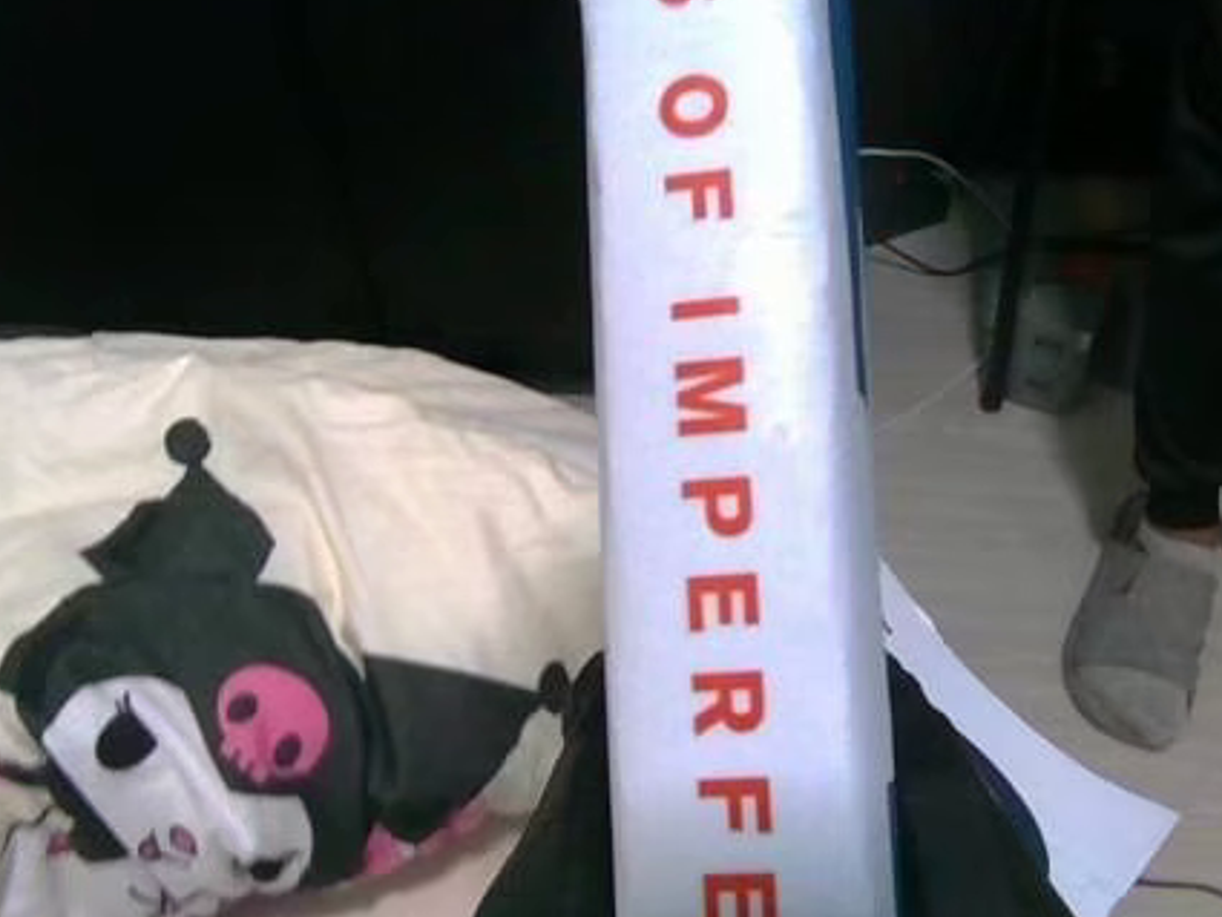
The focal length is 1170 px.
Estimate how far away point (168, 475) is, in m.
0.461
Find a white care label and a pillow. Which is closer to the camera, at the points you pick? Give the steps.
White care label: pixel (743, 599), depth ~ 6.4 cm
Pillow: pixel (122, 636), depth ~ 39.4 cm
Comparison: 6.4 < 39.4
Closer to the camera: white care label
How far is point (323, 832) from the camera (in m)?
0.406
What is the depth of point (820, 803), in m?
0.062
